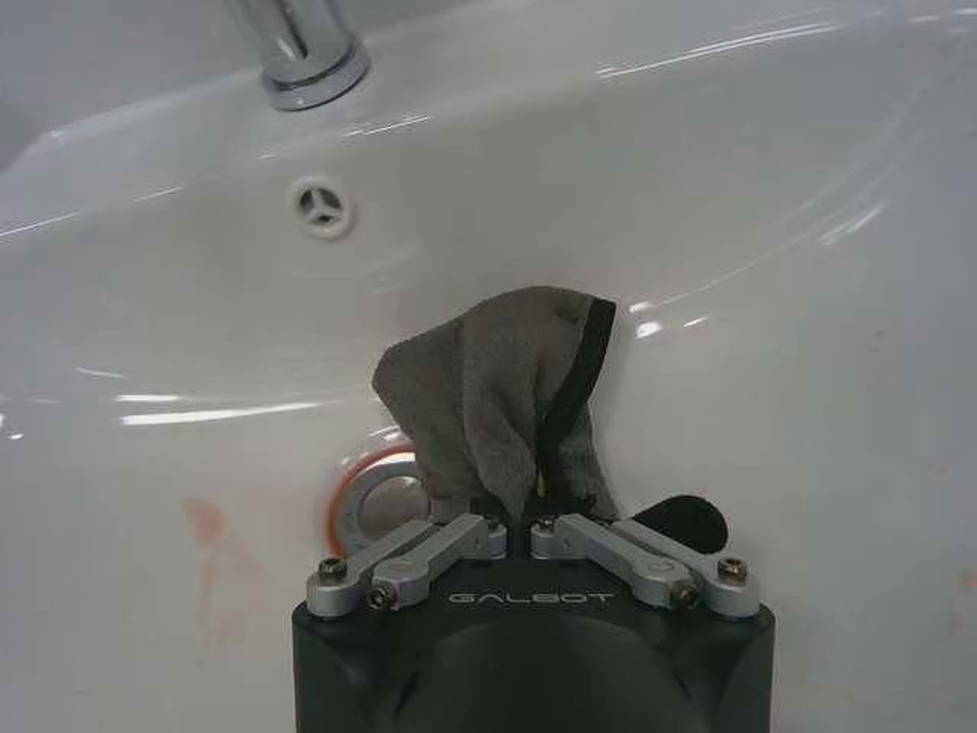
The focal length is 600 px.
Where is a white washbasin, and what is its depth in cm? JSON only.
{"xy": [751, 171], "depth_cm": 22.6}
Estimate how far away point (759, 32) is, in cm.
20.4
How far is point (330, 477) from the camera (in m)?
0.28
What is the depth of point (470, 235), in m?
0.25
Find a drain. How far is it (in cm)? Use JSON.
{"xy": [321, 202], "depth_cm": 24.5}
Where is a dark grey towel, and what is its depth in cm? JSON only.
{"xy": [486, 390], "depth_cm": 19.6}
